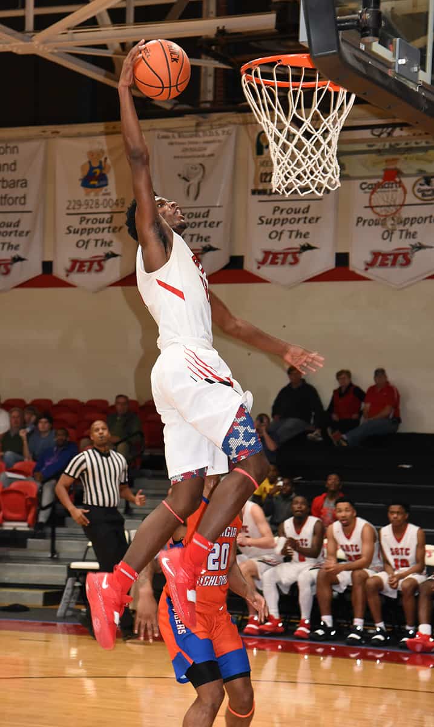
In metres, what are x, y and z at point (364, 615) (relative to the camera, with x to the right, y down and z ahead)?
(1.56, 2.66, 10.25)

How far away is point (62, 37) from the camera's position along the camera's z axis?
11789 millimetres

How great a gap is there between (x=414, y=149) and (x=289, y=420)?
14.4 ft

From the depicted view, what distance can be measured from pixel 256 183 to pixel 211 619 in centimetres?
1137

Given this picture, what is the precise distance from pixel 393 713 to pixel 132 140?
489 centimetres

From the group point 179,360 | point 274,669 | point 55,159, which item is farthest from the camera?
point 55,159

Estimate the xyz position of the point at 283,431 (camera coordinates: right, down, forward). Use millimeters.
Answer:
(942, 955, 13734)

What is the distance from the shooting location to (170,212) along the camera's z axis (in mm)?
4676

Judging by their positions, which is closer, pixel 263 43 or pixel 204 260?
pixel 263 43

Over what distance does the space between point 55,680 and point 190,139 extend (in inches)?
374

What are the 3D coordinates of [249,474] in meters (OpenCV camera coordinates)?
(0.15, 0.50, 4.38)

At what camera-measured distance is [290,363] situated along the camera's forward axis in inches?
199

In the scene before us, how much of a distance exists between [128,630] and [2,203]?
353 inches

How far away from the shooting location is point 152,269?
4555 millimetres

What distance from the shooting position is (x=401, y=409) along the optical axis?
1468 cm

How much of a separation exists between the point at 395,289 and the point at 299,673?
305 inches

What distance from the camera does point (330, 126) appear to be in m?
6.39

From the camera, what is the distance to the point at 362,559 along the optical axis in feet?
31.9

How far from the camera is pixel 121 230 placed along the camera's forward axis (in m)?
16.1

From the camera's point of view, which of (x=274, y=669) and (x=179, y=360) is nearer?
(x=179, y=360)

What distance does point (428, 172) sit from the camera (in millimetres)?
14258

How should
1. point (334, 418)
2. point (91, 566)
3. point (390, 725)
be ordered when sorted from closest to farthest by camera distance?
1. point (390, 725)
2. point (91, 566)
3. point (334, 418)

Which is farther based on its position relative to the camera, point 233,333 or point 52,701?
point 52,701
